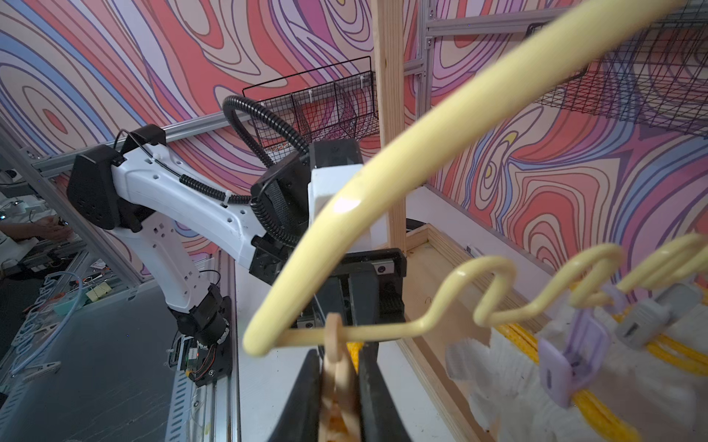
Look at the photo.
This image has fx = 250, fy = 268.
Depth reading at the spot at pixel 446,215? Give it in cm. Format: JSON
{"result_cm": 78.2}
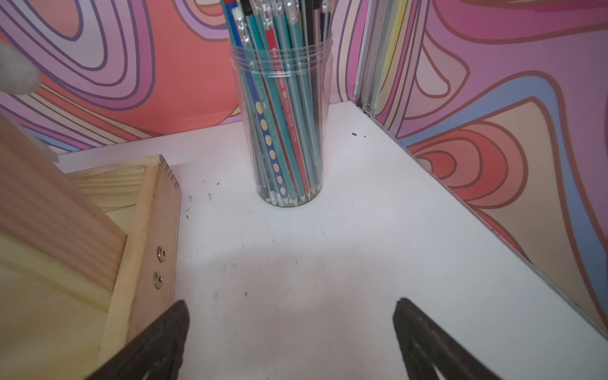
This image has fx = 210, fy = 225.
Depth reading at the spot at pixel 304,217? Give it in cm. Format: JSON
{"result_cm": 23.9}
